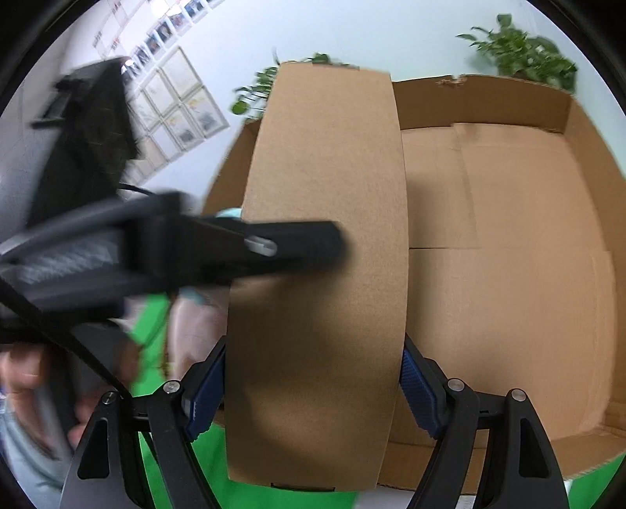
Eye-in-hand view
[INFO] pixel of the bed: bed not visible
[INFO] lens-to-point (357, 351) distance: 0.103 metres
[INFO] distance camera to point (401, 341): 0.102 metres
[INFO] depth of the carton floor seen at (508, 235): 0.178 metres
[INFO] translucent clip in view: no
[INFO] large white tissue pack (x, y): not in view
